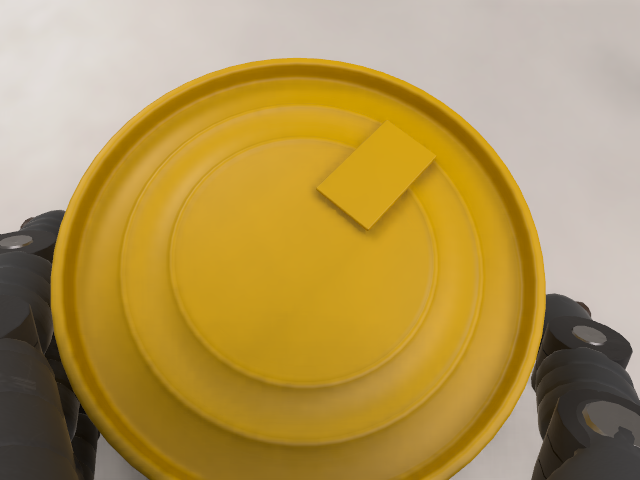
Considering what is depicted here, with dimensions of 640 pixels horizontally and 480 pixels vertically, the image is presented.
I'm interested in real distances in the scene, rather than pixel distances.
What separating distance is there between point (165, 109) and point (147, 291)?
40 mm

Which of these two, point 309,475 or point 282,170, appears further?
point 282,170

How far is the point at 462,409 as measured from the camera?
73 mm

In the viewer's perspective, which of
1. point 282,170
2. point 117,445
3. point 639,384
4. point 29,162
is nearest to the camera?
point 117,445

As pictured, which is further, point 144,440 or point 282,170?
point 282,170

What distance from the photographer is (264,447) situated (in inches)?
2.73

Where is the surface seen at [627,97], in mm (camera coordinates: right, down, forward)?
(158, -73, 218)

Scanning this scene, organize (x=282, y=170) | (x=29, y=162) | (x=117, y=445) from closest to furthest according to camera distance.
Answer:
(x=117, y=445)
(x=282, y=170)
(x=29, y=162)

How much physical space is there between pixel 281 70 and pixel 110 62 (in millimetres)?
152

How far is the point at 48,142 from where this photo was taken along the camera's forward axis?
188 millimetres

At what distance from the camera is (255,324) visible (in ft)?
0.25

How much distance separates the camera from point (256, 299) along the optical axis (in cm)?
7.9

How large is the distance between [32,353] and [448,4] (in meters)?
0.26

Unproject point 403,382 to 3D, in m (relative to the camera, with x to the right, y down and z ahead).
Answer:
(0.015, 0.025, 0.075)

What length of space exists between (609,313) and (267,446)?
163 mm

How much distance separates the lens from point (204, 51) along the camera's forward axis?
0.21 metres

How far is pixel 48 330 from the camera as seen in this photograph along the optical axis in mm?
80

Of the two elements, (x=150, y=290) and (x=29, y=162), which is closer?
(x=150, y=290)

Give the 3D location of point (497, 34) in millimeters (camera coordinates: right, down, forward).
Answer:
(97, -112, 230)

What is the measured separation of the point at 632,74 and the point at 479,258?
0.704ft

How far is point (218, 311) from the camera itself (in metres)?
0.08

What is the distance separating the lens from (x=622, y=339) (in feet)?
0.36
